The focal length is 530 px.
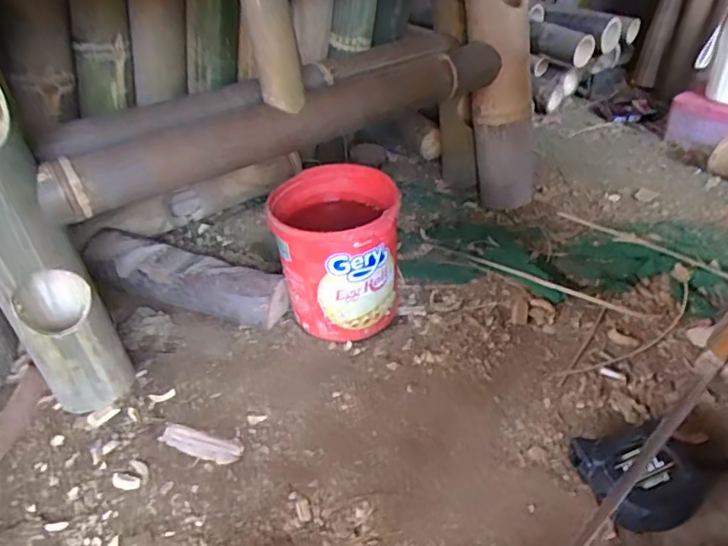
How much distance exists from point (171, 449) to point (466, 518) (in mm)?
285

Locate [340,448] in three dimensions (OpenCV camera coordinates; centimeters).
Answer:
(-2.3, 16.8, 51.2)

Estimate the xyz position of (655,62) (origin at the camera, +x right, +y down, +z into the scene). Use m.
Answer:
(0.635, -0.460, 1.164)

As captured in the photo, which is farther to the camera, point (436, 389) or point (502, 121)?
point (502, 121)

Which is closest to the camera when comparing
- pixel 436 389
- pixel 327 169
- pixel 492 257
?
pixel 436 389

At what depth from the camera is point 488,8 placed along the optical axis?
695mm

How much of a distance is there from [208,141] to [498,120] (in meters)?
0.41

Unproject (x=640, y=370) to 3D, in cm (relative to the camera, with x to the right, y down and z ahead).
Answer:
(29.8, 10.5, 57.4)

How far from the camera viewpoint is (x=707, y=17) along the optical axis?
1.07 m

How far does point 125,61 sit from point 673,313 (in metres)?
0.75

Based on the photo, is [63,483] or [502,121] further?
[502,121]

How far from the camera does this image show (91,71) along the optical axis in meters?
0.67

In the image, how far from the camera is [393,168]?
36.40 inches

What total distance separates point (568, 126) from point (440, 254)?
561 millimetres

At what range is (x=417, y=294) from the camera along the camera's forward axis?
67.8 centimetres

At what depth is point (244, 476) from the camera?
500 mm

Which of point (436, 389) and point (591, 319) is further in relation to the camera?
point (591, 319)

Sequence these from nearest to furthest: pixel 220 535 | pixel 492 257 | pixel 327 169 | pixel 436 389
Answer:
pixel 220 535 < pixel 436 389 < pixel 327 169 < pixel 492 257

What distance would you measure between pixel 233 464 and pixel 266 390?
0.278ft

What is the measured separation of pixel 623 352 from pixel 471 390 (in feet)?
0.59

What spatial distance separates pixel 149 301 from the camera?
0.66 m

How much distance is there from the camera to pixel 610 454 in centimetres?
45.3

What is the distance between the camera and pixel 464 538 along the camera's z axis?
441 millimetres
